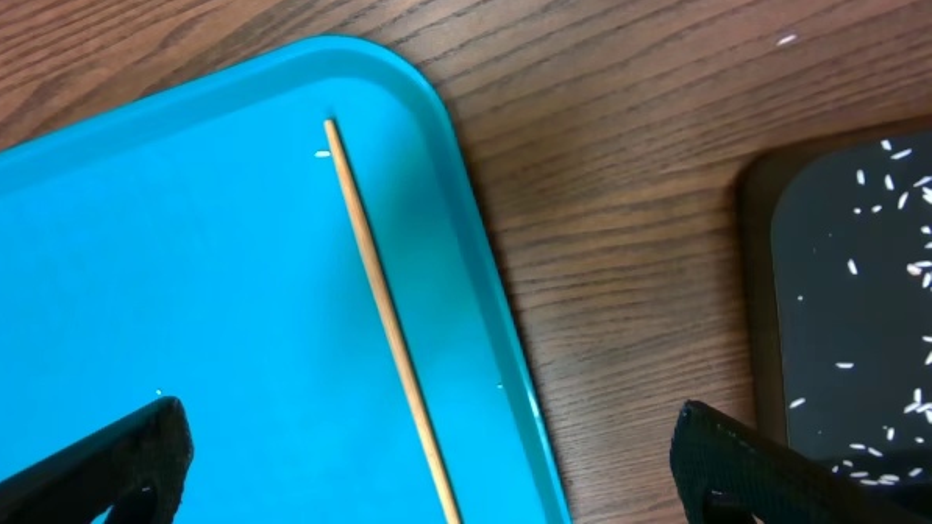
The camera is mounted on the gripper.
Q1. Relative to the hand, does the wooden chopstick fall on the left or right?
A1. Left

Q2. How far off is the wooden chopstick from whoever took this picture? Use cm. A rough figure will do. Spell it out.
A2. Twenty-three centimetres

